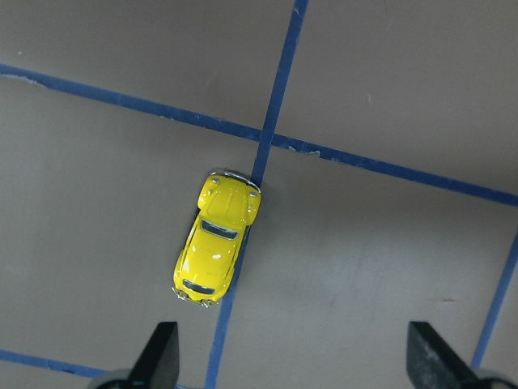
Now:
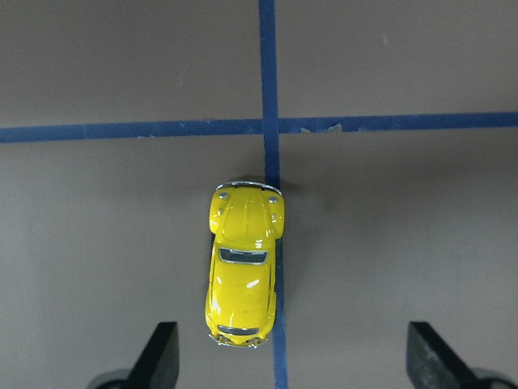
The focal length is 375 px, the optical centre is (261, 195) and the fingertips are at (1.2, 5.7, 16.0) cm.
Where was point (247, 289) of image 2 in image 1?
[214, 256]
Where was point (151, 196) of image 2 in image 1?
[158, 164]
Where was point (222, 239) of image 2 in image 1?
[206, 213]
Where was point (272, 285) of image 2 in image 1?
[234, 260]
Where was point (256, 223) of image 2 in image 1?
[235, 209]
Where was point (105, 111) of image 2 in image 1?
[141, 89]
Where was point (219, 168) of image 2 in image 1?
[217, 159]
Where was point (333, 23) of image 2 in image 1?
[334, 76]
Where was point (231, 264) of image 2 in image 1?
[208, 234]
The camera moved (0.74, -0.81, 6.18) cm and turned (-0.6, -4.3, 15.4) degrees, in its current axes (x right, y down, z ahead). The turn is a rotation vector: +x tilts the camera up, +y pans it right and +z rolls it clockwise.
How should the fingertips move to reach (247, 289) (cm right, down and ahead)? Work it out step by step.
Match in image 1: (214, 256)
Lens distortion: small
Corrected for the turn = (214, 256) rotated by (0.6, 4.3, -15.4) degrees = (259, 258)
Parallax in y = 258 - 289 = -31 px
Pixels from centre = 258 - 195 = 63 px
Depth = (focal length * move down - pixels from centre * move ahead) / parallax = (375 * (-0.81) - 63 * 6.18) / (-31) = (-303.75 - 389.34) / (-31) = -693.09 / (-31) = 22.4 cm
Right of the camera = (x - centre x) * depth / focal length = (247 - 261) * 22.4 / 375 = -0.8 cm
Down from the camera = (y - centre y) * depth / focal length = (289 - 195) * 22.4 / 375 = 5.6 cm
From the fingertips = (right, down, depth) - fingertips = (-0.8, 5.6, 22.4) - (1.2, 5.7, 16.0) = (-2.0, -0.1, 6.4) cm
If I closed now, would that point be between the fingertips? no
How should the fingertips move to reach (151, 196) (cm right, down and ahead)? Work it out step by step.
Match in image 1: (158, 164)
Lens distortion: small
Corrected for the turn = (158, 164) rotated by (0.6, 4.3, -15.4) degrees = (182, 185)
Parallax in x = 182 - 151 = 31 px
Pixels from centre = 182 - 261 = -79 px
Depth = (focal length * move right - pixels from centre * move ahead) / parallax = (375 * 0.74 - (-79) * 6.18) / 31 = (277.5 - (-488.22)) / 31 = 765.72 / 31 = 24.7 cm
Right of the camera = (x - centre x) * depth / focal length = (151 - 261) * 24.7 / 375 = -7.2 cm
Down from the camera = (y - centre y) * depth / focal length = (196 - 195) * 24.7 / 375 = 0.1 cm
From the fingertips = (right, down, depth) - fingertips = (-7.2, 0.1, 24.7) - (1.2, 5.7, 16.0) = (-8.4, -5.6, 8.7) cm
If I closed now, would that point be between the fingertips? no
